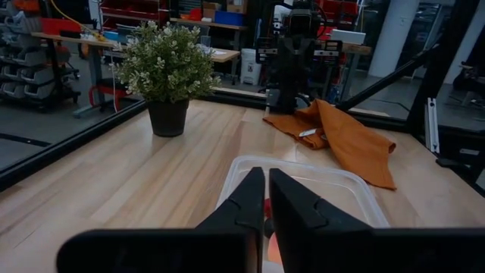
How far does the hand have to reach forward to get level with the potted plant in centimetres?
32.9
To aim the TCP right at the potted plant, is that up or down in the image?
up
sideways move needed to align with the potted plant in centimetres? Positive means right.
-14.7
